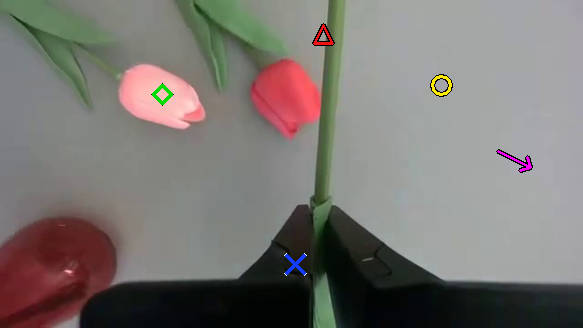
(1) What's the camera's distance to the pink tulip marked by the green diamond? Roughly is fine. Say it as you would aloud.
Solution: seventeen centimetres
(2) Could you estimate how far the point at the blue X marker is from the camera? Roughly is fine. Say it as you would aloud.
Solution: six centimetres
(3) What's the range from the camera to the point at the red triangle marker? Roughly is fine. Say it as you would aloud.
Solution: nineteen centimetres
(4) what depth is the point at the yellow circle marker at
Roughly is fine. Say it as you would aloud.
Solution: twenty-one centimetres
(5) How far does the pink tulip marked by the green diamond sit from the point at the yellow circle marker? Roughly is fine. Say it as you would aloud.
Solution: nineteen centimetres
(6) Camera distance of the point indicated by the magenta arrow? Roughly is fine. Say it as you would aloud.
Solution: twenty-four centimetres
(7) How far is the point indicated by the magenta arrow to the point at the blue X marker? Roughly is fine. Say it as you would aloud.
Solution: twenty-seven centimetres
